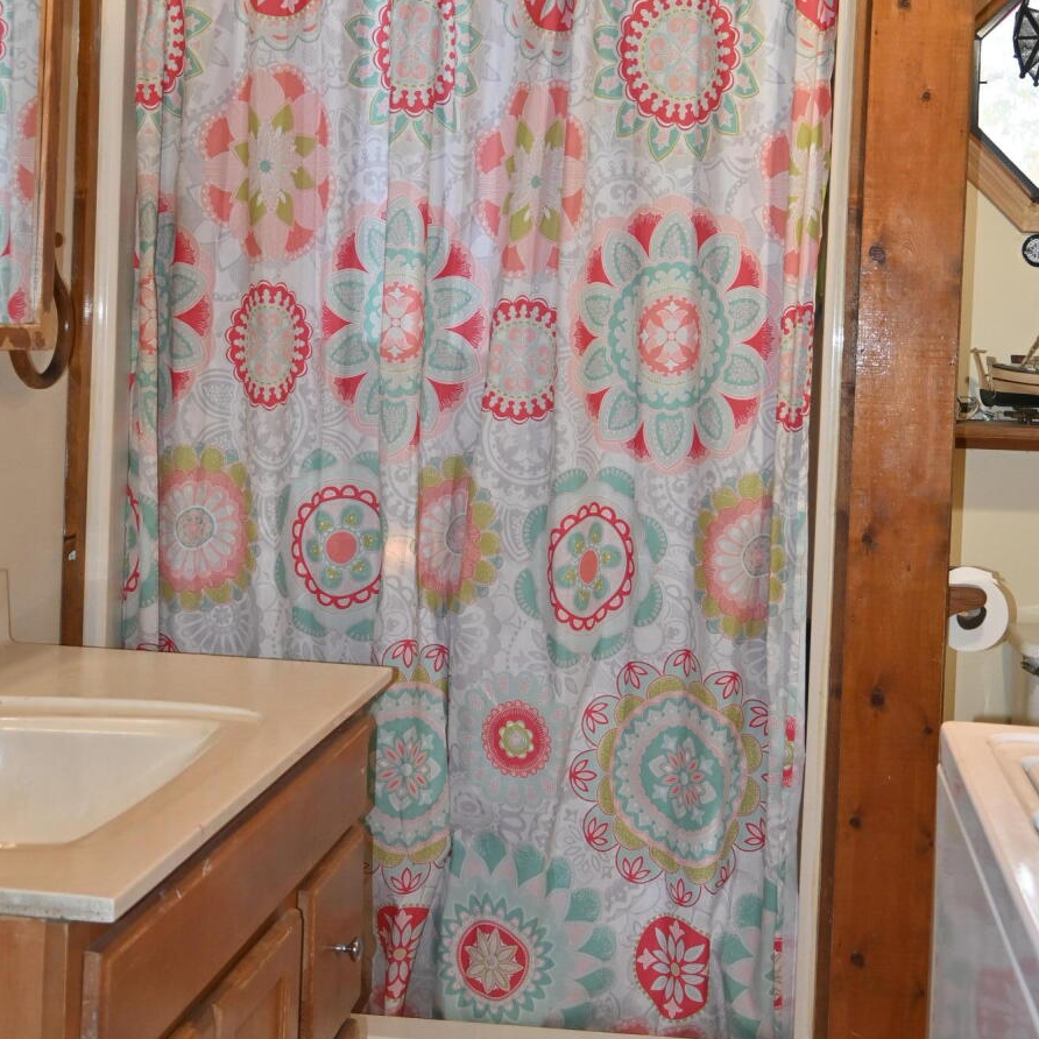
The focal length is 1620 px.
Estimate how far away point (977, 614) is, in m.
2.46
